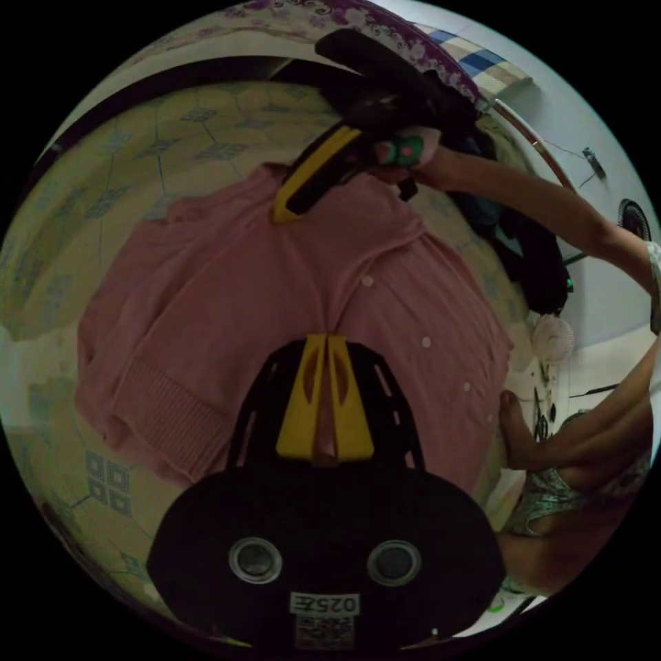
What's the difference between how far the point at (214,237) is and how far the point at (194,353) is from the camera? No need to be exact.
1in
Please tell me whether the point at (208,244) or the ribbed cuff at (171,420) is farther from the camera.
the point at (208,244)
please estimate depth for the pink cardigan at (227,296)
No need to be exact.
6in
how far away is the point at (417,251) from the camera in this shot
No need to be exact.
11in
Estimate the distance between the camera and the point at (470,354). No need to be exact.
11in
Please tell me whether the point at (484,274) or the point at (364,299) is farther from the camera.
the point at (484,274)
